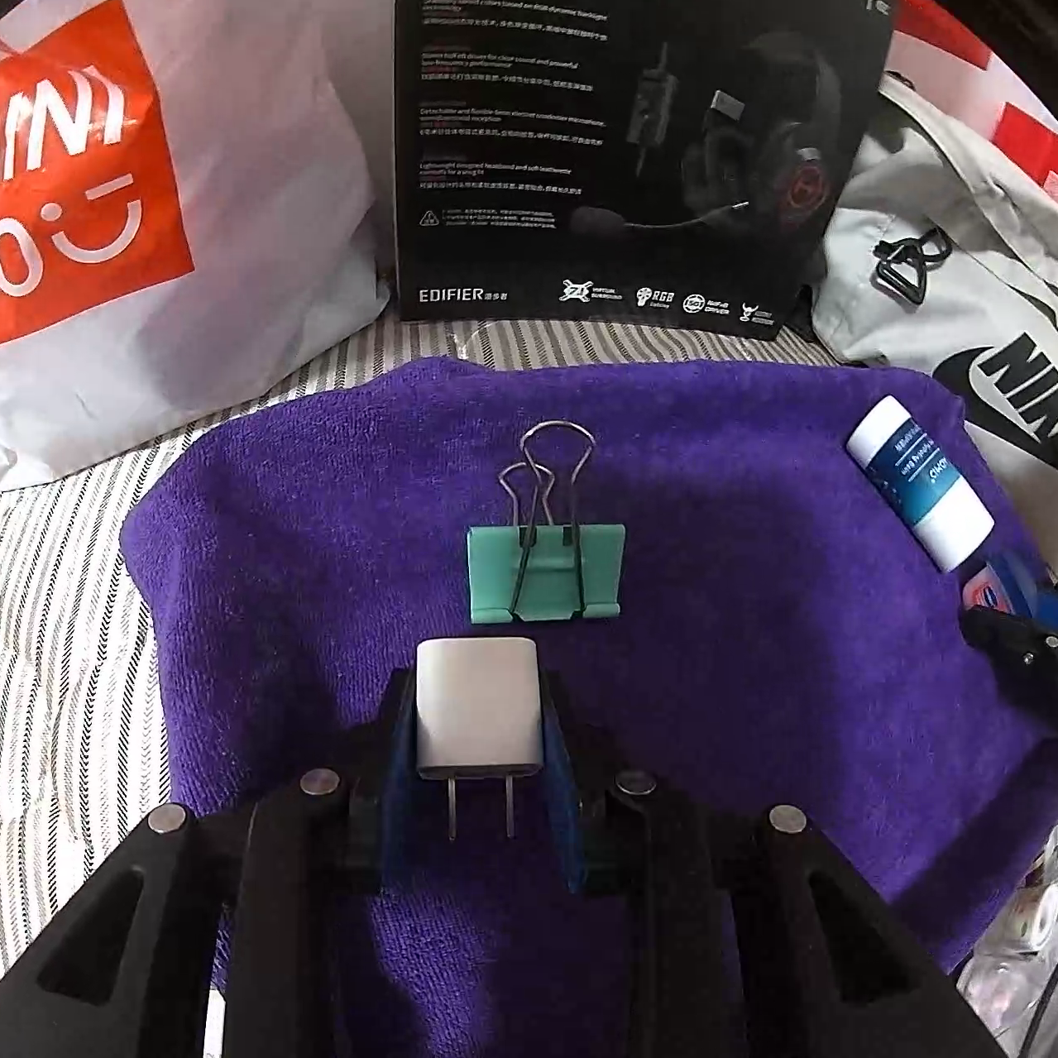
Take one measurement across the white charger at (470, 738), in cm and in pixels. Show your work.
Physical size ≈ 2.5 cm
Edge pixels: (417, 739), (541, 737)
Size in the image = √((541 - 417)² + (739 - 737)²) = 124 px
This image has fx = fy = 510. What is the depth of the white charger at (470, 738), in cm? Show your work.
Depth = focal length · physical size / size in the image = 510 · 2.5 / 124 = 10.3 cm
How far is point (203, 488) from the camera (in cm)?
11.9
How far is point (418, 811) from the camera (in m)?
0.11
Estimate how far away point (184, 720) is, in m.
0.09
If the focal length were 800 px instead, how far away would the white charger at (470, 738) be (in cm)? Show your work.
Depth = focal length · physical size / size in the image = 800 · 2.5 / 124 = 16.1 cm
